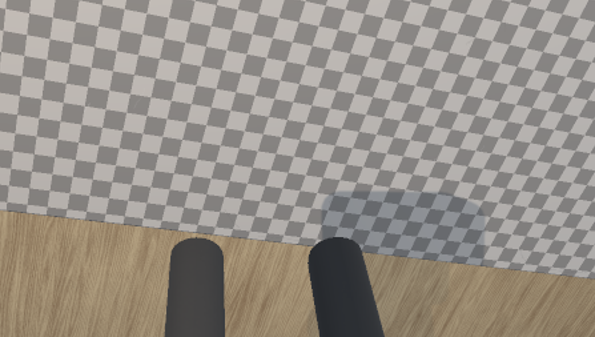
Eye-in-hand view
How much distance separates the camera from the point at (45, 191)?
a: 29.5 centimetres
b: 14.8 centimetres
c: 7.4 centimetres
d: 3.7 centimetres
a
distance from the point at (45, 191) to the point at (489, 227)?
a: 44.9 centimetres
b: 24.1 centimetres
b
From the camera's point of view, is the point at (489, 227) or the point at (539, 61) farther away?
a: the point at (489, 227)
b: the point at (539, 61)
a
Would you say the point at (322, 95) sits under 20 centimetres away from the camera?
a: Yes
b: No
b
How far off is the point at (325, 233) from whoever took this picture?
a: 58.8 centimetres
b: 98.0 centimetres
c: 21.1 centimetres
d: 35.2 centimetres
d
